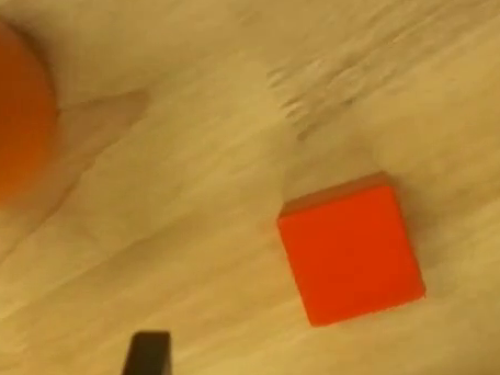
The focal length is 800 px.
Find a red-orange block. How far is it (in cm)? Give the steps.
Position in the image: (345, 241)
Opposite edges: (329, 189), (369, 312)
Span in pixels = √((369 − 329)² + (312 − 189)²) = 129 px
Real span ≈ 3.5 cm
Depth = focal length × real span ÷ span in pixels = 800 × 3.5 ÷ 129 = 21.7 cm
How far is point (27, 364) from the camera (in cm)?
26.3
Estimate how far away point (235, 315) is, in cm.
25.1
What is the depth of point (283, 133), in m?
0.237
